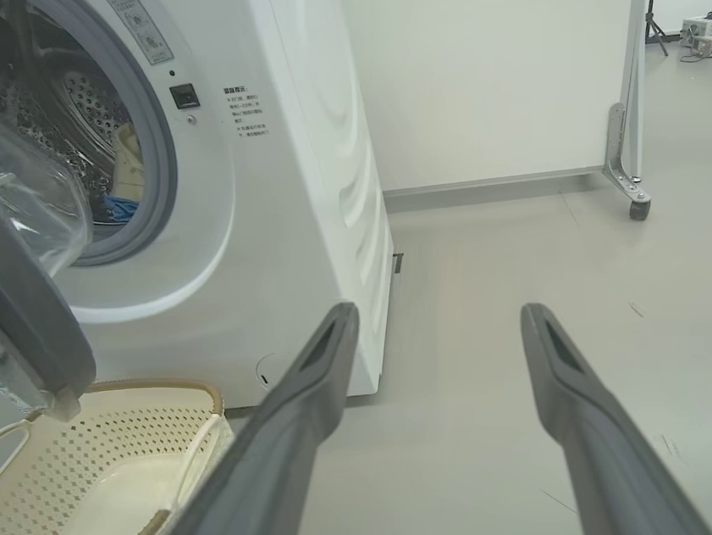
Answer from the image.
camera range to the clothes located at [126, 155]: 62.0 centimetres.
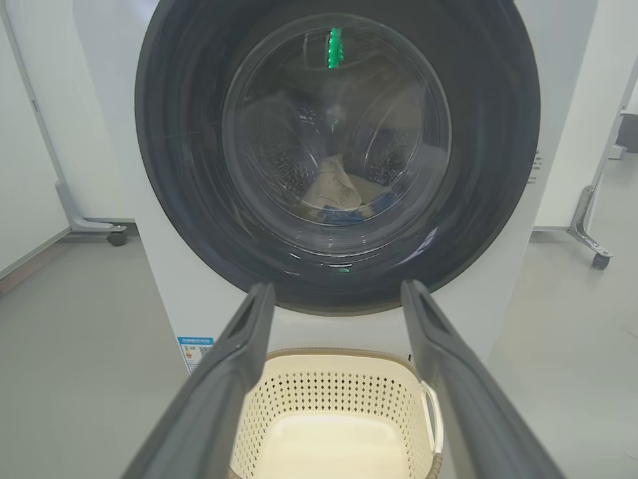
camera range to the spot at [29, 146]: 89.1 centimetres.
